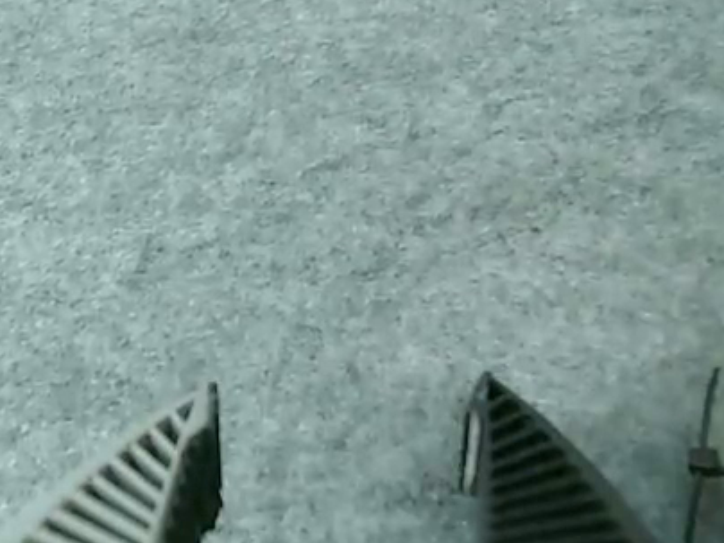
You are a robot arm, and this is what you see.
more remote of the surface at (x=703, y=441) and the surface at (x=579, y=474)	The surface at (x=703, y=441)
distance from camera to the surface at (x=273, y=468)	0.199 m
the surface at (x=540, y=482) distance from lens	0.102 m
